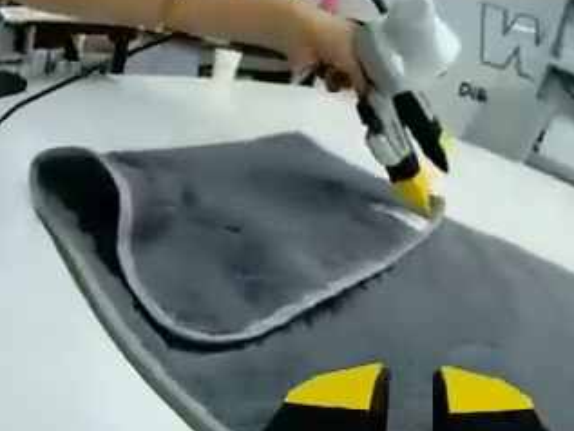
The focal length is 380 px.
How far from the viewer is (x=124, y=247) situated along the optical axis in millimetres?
202

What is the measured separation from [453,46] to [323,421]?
11.37 inches

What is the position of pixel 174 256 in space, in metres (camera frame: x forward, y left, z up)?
(0.226, 0.069, -0.025)

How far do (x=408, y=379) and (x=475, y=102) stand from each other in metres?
2.758

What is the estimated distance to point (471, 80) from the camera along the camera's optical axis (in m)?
2.417

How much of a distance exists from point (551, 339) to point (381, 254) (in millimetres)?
138

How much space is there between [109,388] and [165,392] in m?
0.025

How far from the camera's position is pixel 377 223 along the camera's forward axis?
0.325 metres

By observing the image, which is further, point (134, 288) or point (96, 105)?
point (96, 105)

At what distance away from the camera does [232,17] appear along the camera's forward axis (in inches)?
10.93

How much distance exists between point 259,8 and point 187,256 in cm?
19.6

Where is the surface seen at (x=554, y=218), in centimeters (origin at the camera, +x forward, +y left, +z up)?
(49.4, -41.2, -0.9)

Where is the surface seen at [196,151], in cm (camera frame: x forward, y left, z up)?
(40.2, 9.9, 6.6)

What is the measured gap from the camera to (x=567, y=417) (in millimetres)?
140

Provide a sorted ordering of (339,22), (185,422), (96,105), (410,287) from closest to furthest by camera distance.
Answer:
(185,422) < (410,287) < (339,22) < (96,105)

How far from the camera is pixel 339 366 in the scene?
172 millimetres

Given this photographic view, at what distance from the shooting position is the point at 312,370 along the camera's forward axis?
0.550 feet

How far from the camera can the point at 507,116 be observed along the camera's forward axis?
1.665 m

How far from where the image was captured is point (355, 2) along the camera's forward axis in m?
2.611

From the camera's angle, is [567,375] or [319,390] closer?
[319,390]

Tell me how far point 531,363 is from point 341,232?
0.168 metres

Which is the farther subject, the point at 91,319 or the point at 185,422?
the point at 91,319

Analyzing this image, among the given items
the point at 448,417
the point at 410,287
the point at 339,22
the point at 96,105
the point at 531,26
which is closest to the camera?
the point at 448,417
